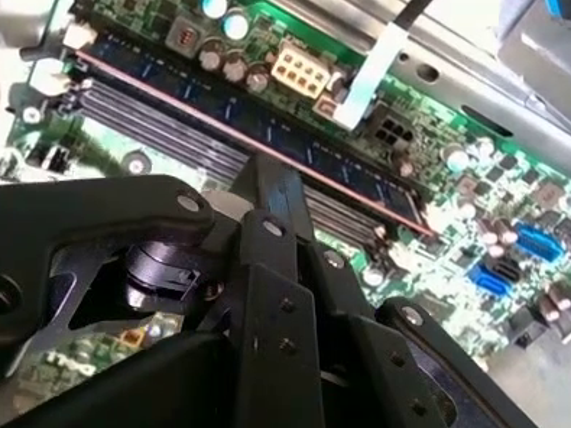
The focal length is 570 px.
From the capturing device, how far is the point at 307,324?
9.0 cm

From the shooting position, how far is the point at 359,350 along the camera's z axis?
0.302ft

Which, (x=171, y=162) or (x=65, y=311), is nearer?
(x=65, y=311)

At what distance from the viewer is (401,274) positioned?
235 millimetres

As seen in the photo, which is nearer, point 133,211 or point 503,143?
point 133,211

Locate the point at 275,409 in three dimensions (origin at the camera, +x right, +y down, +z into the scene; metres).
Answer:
(-0.001, 0.024, 0.070)

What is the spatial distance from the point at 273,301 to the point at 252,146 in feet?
0.353

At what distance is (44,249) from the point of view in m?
0.078

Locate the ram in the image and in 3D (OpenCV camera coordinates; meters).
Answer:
(258, 139), at (-0.009, -0.025, 0.190)

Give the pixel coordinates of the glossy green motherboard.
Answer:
(461, 211)

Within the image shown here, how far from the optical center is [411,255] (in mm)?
232

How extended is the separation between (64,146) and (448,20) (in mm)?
154

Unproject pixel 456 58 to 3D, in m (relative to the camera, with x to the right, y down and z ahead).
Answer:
(0.064, -0.059, 0.221)

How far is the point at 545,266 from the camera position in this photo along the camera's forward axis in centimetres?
25.9

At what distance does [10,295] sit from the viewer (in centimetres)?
6.9

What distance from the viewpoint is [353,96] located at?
19.3 cm

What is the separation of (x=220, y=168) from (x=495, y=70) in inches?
4.41

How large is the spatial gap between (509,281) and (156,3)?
0.598ft

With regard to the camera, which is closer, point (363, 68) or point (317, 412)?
point (317, 412)
